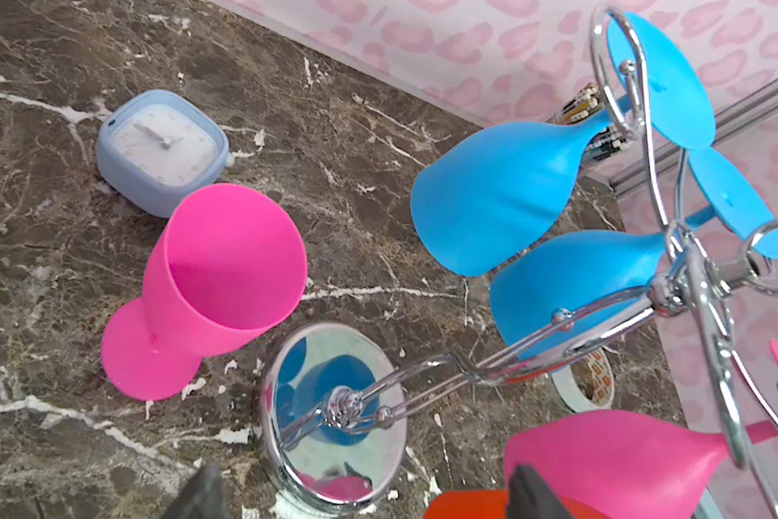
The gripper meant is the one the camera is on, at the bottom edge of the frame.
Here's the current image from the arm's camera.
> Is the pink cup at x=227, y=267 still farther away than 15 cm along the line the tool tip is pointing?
Yes
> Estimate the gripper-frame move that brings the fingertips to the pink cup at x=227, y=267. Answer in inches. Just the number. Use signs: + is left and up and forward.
3.3, -4.1, 8.9
